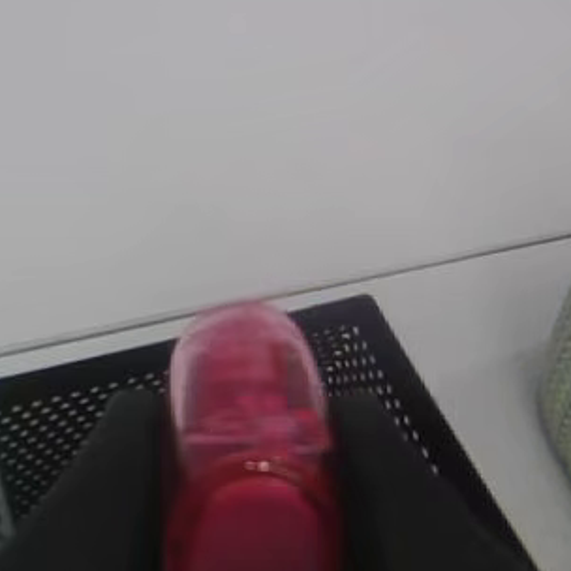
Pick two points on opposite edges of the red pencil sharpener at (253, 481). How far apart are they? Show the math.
True size: about 1.6 cm
Edge pixels: (177, 481), (331, 481)
Size in the image = 331 - 177 = 154 px
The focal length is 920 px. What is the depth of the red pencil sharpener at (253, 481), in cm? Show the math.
Distance from the camera = focal length * true size / size in the image = 920 * 1.6 / 154 = 9.6 cm
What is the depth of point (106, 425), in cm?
10.7
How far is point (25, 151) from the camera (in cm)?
32.9
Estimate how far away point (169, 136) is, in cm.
35.2
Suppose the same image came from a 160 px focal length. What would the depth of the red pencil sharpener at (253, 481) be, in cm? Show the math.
Distance from the camera = focal length * true size / size in the image = 160 * 1.6 / 154 = 1.7 cm
